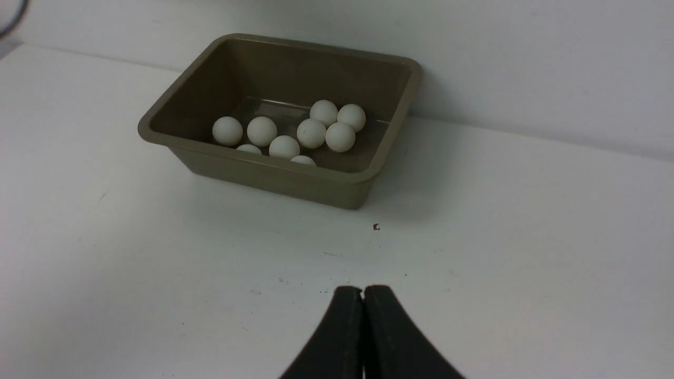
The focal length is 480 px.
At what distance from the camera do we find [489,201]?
0.581 metres

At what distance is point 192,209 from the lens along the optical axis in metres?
0.608

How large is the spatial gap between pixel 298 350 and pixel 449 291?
6.63 inches

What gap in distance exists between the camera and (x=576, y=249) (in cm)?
53.0

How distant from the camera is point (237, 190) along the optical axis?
62.5 cm

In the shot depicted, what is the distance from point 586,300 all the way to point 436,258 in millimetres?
156

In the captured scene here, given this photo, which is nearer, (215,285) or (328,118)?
(215,285)

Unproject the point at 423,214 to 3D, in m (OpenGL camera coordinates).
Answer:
(0.092, -0.020, -0.577)

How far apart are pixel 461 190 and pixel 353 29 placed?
0.255 meters

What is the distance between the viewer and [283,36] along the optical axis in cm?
68.3

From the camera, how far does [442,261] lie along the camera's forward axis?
0.533 meters

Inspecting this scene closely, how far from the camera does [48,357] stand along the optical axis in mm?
493

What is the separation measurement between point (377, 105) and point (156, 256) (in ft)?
1.157

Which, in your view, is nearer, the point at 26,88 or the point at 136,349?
the point at 136,349

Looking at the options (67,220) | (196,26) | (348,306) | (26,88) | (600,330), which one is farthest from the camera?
(26,88)

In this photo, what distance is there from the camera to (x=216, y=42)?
682 millimetres

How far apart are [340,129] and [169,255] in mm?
263

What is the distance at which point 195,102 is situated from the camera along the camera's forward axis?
0.650 metres

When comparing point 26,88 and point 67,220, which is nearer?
point 67,220

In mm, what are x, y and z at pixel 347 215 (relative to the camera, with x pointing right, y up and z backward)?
(0, -22, -584)

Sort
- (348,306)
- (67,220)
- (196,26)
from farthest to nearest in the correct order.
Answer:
(196,26) > (67,220) > (348,306)

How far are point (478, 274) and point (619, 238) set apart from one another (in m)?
0.166

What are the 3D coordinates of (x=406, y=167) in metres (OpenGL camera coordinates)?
(0.078, 0.040, -0.629)
